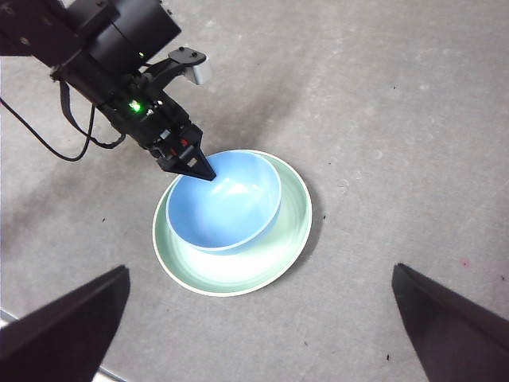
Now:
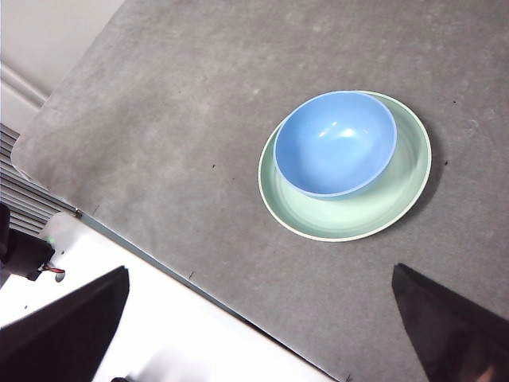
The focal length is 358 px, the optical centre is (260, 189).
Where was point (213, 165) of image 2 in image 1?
[103, 219]
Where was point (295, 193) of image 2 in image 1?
[188, 248]
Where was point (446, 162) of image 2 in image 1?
[324, 216]
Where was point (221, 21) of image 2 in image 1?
hidden
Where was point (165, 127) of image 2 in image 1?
[49, 177]
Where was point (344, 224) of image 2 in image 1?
[237, 277]
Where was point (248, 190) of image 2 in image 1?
[141, 245]
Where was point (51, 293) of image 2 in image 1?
out of view
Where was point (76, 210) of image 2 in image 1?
out of view
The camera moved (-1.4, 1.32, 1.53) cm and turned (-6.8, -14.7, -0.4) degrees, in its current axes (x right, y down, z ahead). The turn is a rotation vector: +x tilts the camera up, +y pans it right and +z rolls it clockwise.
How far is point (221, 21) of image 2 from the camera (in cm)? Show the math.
In image 1: hidden, so can't triangulate
Depth ≈ 65.0 cm
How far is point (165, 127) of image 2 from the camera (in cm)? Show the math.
In image 1: (49, 177)
Lens distortion: small
With the camera's turn undone = (49, 177) rotated by (6.8, 14.7, 0.4) degrees = (157, 136)
Disparity in y = 136 - 127 = 9 px, too small to triangulate
Depth ≈ 59.1 cm
